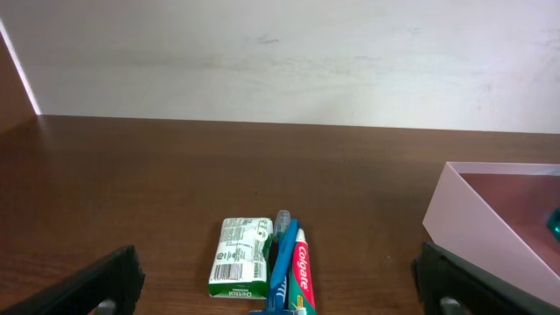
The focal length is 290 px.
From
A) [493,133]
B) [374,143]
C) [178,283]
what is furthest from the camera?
[493,133]

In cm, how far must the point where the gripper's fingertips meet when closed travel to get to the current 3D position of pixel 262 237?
20.5

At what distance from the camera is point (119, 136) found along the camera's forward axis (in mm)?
549

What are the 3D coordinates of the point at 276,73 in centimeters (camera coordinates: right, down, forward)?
(-1.1, -17.4, 57.5)

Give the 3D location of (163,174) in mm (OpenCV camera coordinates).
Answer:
(-184, 24, 441)

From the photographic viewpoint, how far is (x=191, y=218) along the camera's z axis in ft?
1.18

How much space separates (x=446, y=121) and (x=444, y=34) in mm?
185

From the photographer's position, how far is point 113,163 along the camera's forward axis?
0.47m

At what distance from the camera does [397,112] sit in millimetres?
611

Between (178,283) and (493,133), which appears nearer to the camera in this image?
(178,283)

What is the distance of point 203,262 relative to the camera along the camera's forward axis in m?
0.30

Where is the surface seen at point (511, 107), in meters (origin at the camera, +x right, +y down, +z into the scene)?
(0.489, -0.110, 0.598)

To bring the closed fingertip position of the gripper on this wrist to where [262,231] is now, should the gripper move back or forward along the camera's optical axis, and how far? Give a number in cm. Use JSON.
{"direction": "forward", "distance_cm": 20.5}

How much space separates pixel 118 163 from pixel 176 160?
0.09 meters

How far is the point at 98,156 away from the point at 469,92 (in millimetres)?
723

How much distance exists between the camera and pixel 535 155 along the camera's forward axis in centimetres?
53.6

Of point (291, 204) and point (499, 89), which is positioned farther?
point (499, 89)

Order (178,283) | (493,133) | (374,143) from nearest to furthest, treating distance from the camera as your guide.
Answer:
1. (178,283)
2. (374,143)
3. (493,133)

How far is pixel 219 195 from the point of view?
39.9 cm

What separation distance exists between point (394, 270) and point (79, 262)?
33.1 cm

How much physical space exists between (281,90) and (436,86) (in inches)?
12.53

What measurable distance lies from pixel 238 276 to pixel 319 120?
437mm

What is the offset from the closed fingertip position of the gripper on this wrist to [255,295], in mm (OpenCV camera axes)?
(-23, 89, 160)

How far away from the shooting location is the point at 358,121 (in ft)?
2.05

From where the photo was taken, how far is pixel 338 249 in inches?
12.65

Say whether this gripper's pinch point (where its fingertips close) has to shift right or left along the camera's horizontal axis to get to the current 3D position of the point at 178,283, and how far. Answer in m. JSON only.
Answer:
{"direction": "left", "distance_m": 0.099}

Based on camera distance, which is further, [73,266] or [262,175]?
[262,175]
